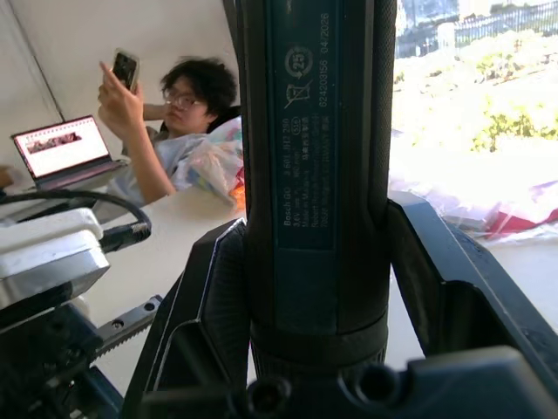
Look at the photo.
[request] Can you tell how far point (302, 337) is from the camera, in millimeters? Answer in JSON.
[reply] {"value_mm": 82}
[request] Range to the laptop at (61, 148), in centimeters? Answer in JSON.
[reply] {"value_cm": 116.6}
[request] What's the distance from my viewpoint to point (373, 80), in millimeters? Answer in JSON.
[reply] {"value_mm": 68}
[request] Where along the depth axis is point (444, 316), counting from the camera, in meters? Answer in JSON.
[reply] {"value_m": 0.060}
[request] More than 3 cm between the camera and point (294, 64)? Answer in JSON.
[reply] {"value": true}
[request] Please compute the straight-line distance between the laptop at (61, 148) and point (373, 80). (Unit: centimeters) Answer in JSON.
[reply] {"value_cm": 135.2}
